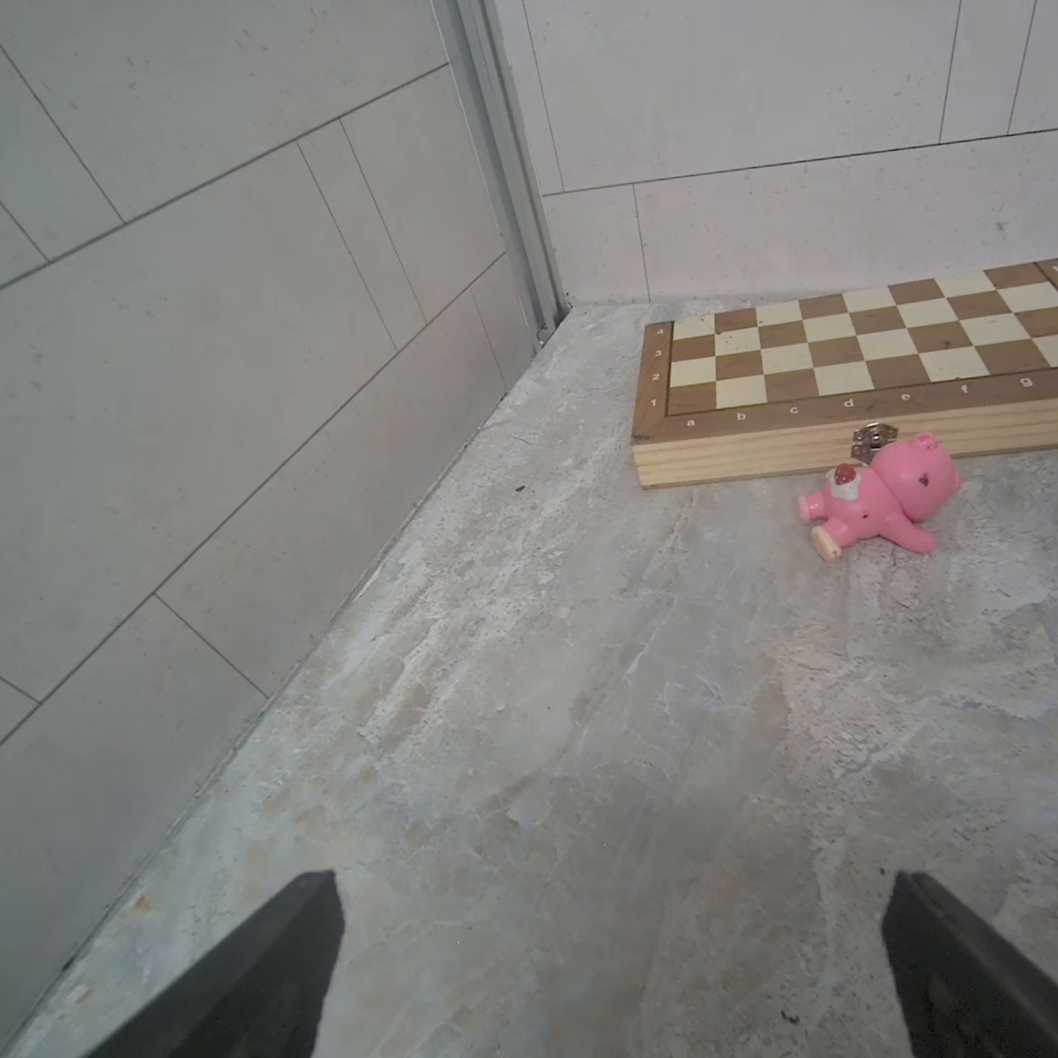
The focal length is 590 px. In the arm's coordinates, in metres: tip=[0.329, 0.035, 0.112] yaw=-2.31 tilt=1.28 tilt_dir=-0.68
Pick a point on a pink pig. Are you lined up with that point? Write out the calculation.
Pink pig: pixel (877, 497)
Where the gripper would land, going straight down: (685, 1043)
Offset right in the image ≈ 0.105 m
Offset up in the image ≈ 0.169 m
Image right, in the arm's axes = (cos(yaw), sin(yaw)) = (cos(-2.31), sin(-2.31)) = (-0.674, -0.739)
Image up, in the arm's axes = (-sin(yaw), cos(yaw)) = (0.739, -0.674)
Move = offset right * image right + offset up * image up = 0.105 * (-0.674, -0.739) + 0.169 * (0.739, -0.674) = (0.054, -0.192) m
New position = tip + move = (0.329, 0.035) + (0.054, -0.192) = (0.383, -0.157) m
Length of the move = sqrt(0.054^2 + (-0.192)^2) = 0.199 m
Lined up (within 0.02 m)? 0.199 >= 0.02, so no
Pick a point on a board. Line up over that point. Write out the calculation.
Board: pixel (1001, 358)
Where the gripper would land, going straight down: (685, 1043)
Offset right in the image ≈ 0.187 m
Offset up in the image ≈ 0.239 m
Image right, in the arm's axes = (cos(yaw), sin(yaw)) = (cos(-2.31), sin(-2.31)) = (-0.674, -0.739)
Image up, in the arm's axes = (-sin(yaw), cos(yaw)) = (0.739, -0.674)
Move = offset right * image right + offset up * image up = 0.187 * (-0.674, -0.739) + 0.239 * (0.739, -0.674) = (0.051, -0.299) m
New position = tip + move = (0.329, 0.035) + (0.051, -0.299) = (0.380, -0.264) m
Length of the move = sqrt(0.051^2 + (-0.299)^2) = 0.303 m
Lined up already (within 0.02 m)? 0.303 >= 0.02, so no
